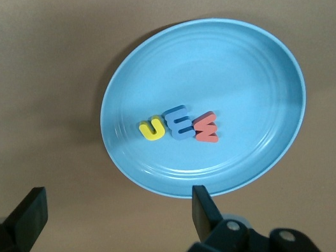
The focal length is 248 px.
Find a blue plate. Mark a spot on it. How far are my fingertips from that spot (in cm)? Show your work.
Where the fingertips would meet: pixel (120, 189), depth ≈ 16.4 cm
Blue plate: pixel (249, 67), depth ≈ 23.6 cm
Ahead = object depth - fingertip depth = 23.6 - 16.4 = 7.2 cm
Right of the fingertips ≈ 11.9 cm
Down from the fingertips ≈ -9.0 cm
Total distance = √(ahead² + right² + down²) = √(7.2² + 11.9² + (-9.0)²) = 16.6 cm
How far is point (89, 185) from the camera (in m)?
0.306
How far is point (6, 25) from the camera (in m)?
0.223
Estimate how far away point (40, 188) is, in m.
0.144
